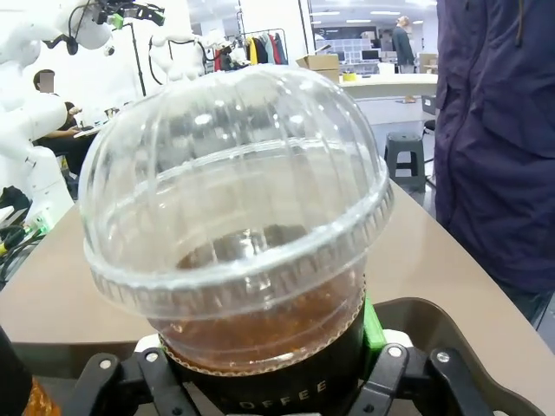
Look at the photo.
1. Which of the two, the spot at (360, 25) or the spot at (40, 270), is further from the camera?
the spot at (360, 25)
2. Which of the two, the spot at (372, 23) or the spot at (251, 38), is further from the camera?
the spot at (372, 23)
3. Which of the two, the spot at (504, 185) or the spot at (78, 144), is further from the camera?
the spot at (78, 144)
